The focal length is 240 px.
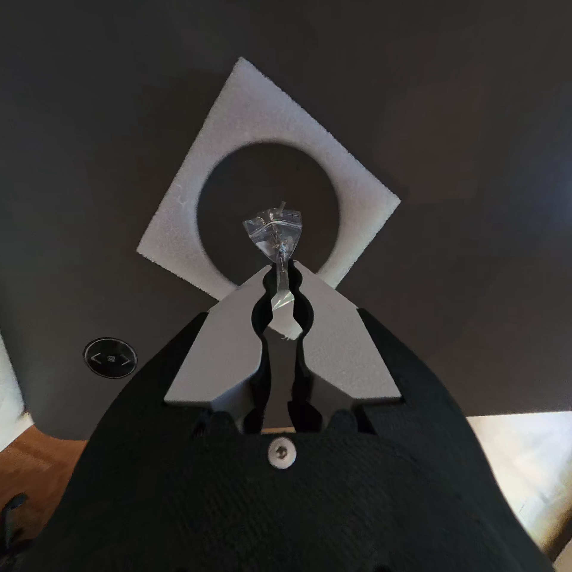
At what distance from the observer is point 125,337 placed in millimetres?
169

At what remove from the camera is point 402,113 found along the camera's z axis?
0.14 meters

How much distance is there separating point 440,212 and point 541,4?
0.12m

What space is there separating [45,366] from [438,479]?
9.24 inches

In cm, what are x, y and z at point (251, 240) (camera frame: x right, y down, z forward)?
(-2.3, -3.0, 15.7)

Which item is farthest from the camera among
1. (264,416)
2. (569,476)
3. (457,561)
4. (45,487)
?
(569,476)

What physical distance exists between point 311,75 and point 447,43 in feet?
0.26

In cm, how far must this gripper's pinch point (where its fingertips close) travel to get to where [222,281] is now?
4.1

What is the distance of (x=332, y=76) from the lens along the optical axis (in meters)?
0.14

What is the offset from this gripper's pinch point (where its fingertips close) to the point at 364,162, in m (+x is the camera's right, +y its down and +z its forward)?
(0.051, -0.065, -0.001)

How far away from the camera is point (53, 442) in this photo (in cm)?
135.6

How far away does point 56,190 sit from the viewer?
0.446 feet

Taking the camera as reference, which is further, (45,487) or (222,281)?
(45,487)

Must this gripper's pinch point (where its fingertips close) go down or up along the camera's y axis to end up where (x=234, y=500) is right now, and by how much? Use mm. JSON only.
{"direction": "down", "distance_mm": 52}

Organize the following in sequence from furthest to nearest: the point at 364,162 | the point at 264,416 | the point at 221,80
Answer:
the point at 264,416 → the point at 364,162 → the point at 221,80

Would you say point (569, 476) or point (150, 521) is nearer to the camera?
point (150, 521)

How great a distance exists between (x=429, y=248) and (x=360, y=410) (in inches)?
6.11

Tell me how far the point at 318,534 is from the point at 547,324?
28.7cm

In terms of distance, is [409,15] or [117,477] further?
[409,15]

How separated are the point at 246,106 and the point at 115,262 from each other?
121 millimetres

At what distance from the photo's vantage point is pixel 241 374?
0.231 feet

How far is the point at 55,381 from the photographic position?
0.570 feet

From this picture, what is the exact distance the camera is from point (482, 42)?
0.14m

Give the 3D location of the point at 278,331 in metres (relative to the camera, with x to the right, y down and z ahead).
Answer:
(-0.005, 0.033, 0.176)

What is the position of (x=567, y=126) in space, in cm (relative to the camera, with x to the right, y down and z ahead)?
(18.8, -10.6, 16.0)

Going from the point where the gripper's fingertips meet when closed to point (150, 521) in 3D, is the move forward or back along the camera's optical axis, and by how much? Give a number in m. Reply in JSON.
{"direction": "back", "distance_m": 0.112}

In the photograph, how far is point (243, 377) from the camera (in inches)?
2.75
